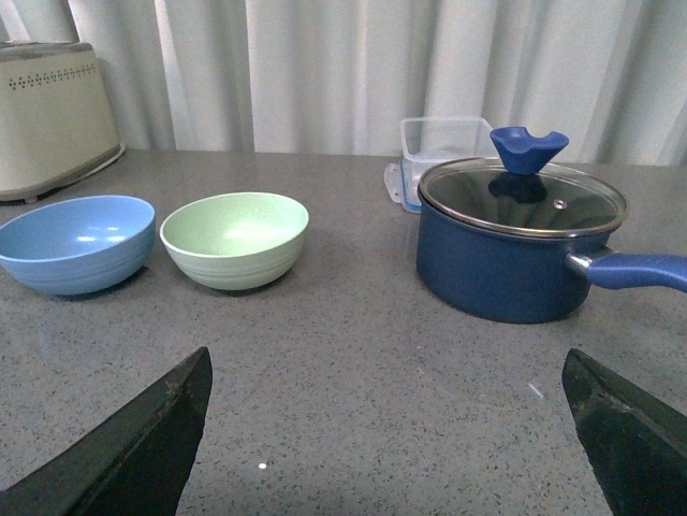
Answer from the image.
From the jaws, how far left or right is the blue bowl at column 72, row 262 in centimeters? left by 22.6
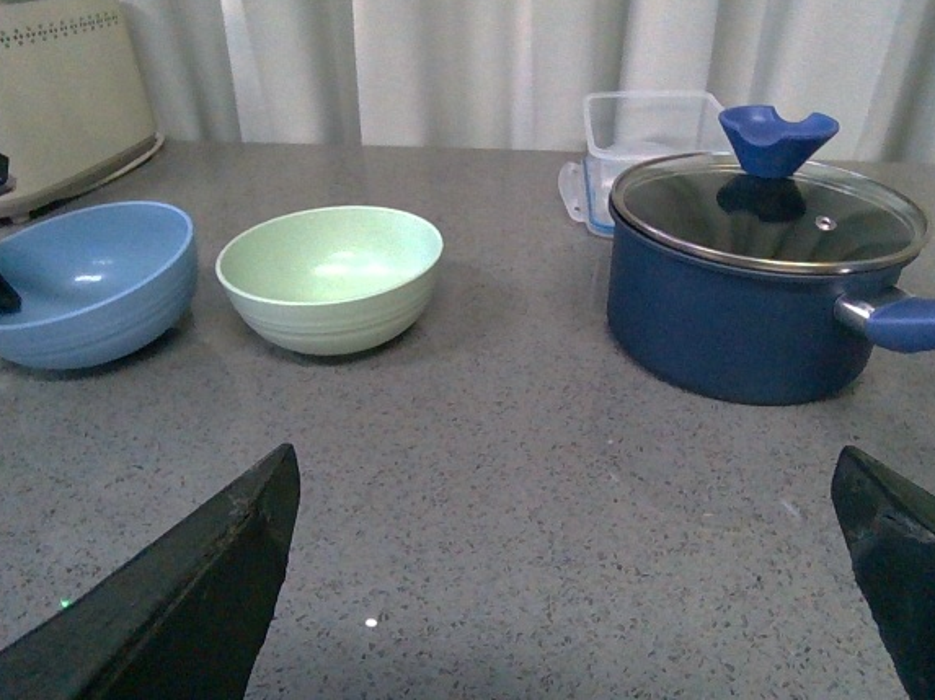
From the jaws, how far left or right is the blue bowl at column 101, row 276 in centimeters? left by 28.0
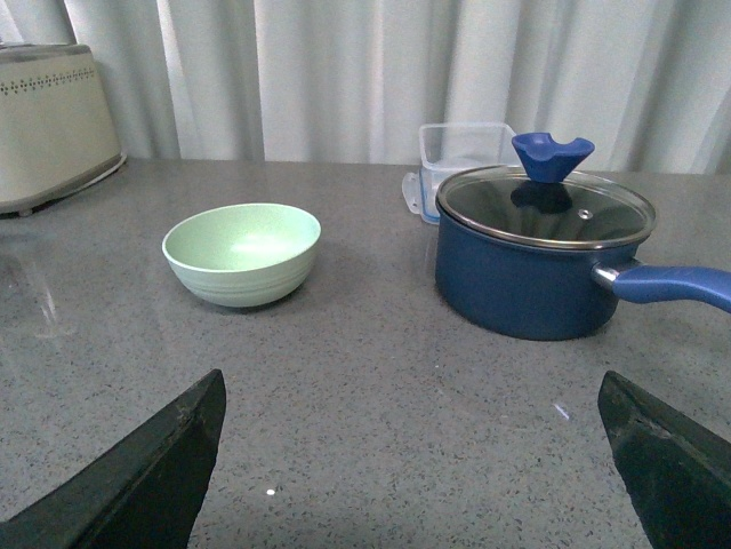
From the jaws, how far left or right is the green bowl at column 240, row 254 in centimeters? left by 13.4
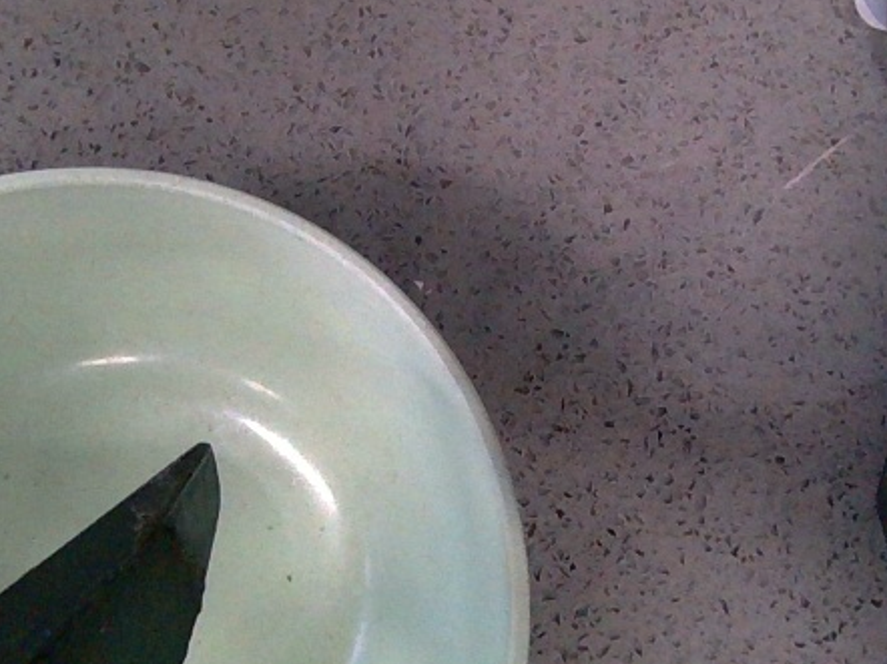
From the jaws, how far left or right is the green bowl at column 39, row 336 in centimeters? left by 8.7
